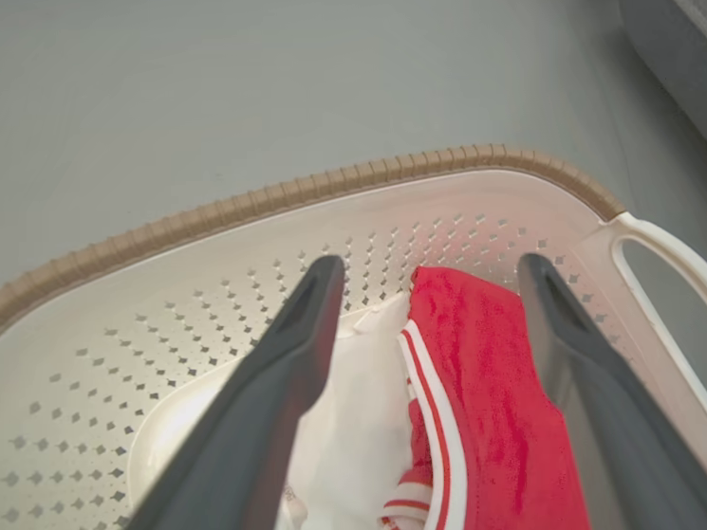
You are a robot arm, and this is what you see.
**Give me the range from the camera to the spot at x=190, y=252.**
0.204 metres

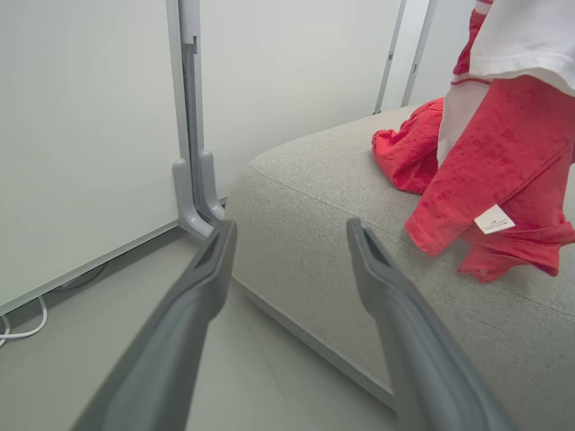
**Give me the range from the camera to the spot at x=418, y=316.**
0.062 metres

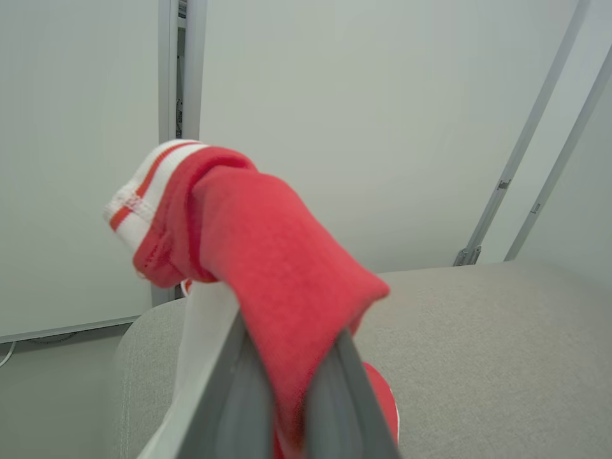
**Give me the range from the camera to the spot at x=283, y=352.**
0.065 metres

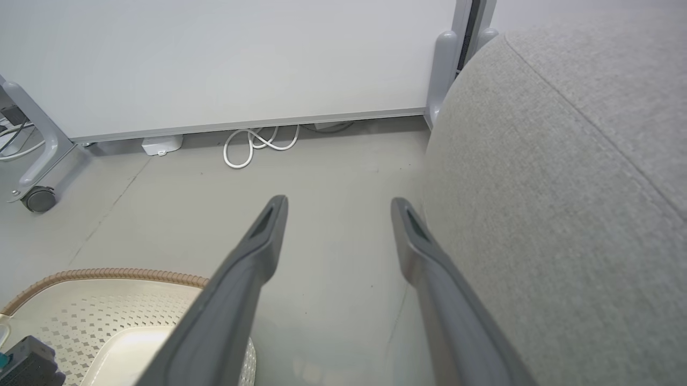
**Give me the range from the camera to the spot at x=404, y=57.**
0.526 metres

